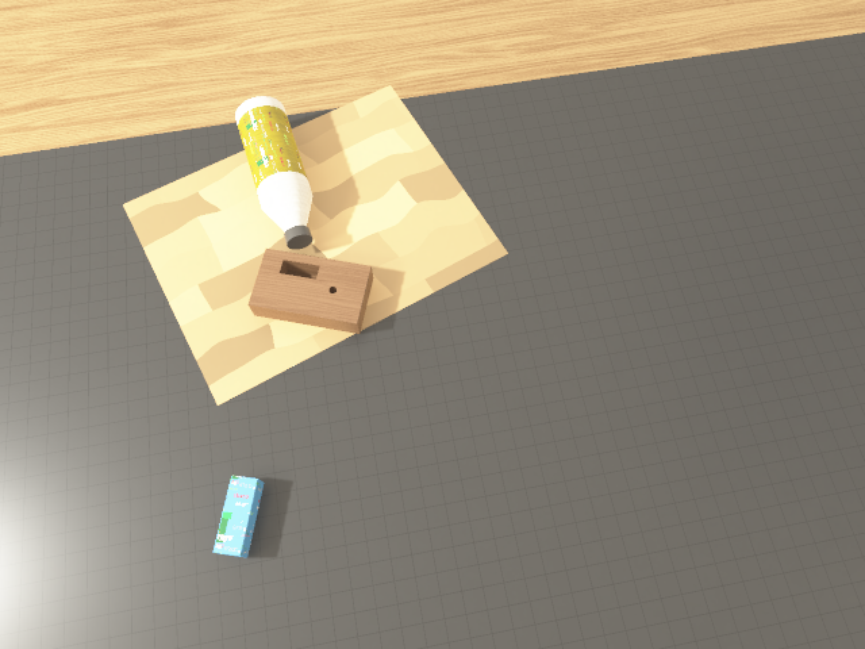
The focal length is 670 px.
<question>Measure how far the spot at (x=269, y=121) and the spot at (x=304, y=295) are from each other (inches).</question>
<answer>8.7</answer>
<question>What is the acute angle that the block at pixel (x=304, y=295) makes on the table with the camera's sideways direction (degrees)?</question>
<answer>10</answer>
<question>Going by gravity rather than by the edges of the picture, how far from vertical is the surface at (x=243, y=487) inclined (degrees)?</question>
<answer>90</answer>
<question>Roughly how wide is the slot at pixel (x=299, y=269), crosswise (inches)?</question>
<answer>0.7</answer>
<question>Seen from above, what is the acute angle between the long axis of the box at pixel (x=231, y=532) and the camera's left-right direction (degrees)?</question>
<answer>82</answer>
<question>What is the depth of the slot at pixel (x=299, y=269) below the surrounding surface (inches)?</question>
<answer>1.1</answer>
